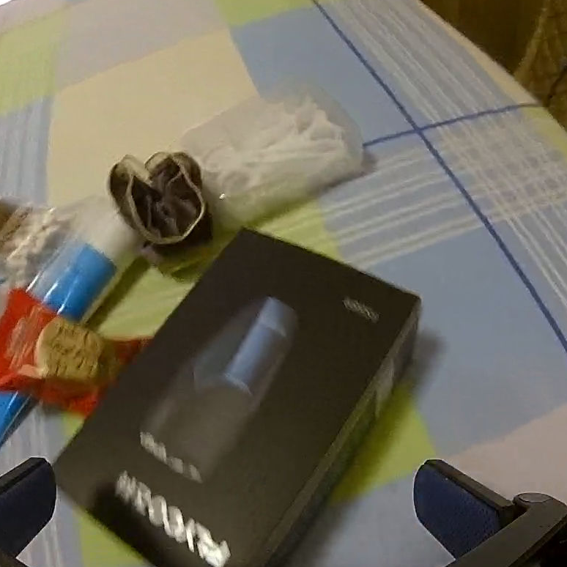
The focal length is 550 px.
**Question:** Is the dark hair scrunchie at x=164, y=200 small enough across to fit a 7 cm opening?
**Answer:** yes

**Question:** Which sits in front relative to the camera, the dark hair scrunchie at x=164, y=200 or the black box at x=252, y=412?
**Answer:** the black box

